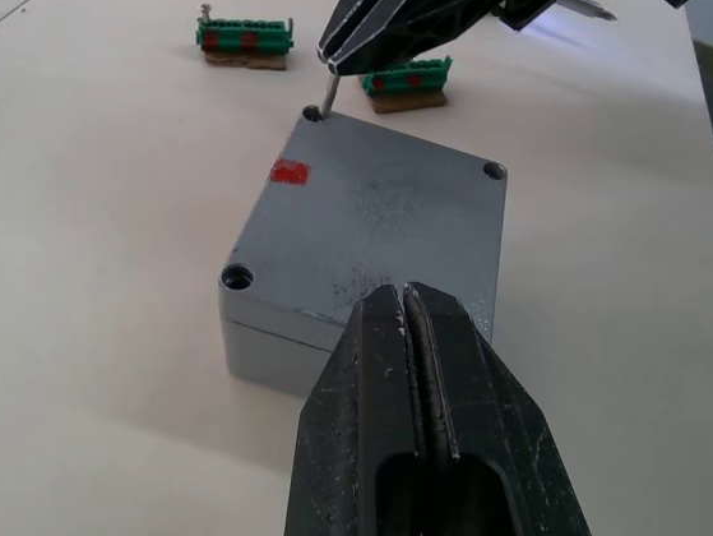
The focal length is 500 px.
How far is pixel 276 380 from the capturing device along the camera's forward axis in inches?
5.41

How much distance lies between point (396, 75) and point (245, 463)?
0.164 metres

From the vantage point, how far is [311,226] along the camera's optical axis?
0.121 meters

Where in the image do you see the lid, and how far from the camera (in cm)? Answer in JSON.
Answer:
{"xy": [376, 211], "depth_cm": 12.8}

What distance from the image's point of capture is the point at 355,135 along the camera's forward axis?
5.57 inches

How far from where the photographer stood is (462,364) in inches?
2.59

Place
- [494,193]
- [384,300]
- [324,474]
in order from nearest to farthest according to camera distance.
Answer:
[324,474] → [384,300] → [494,193]

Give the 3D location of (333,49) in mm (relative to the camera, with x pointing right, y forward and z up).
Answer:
(-6, 137, 61)

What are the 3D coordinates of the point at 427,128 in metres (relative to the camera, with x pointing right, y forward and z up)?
(0.032, 0.228, 0.064)

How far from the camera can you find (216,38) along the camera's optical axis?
22.0 centimetres

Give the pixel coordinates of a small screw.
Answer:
[329,100]

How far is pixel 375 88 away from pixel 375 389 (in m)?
0.179

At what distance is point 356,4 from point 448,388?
104 millimetres

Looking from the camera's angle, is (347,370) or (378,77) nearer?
(347,370)

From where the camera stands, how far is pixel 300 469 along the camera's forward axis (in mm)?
58

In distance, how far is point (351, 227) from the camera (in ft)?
0.403

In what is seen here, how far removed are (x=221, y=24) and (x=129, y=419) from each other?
0.573 ft

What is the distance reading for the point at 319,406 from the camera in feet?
0.211

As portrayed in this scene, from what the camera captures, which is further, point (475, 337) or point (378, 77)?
point (378, 77)
